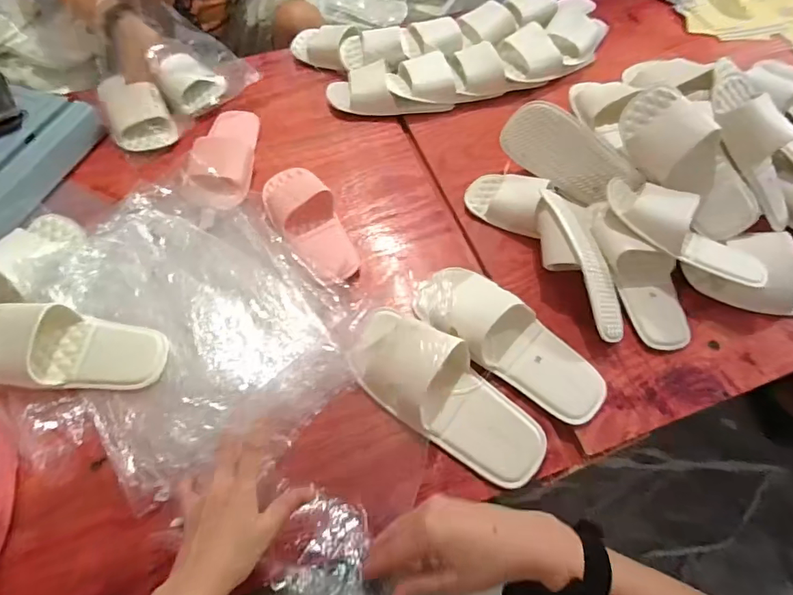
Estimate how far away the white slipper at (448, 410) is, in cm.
56.4
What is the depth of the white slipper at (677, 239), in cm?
62.6
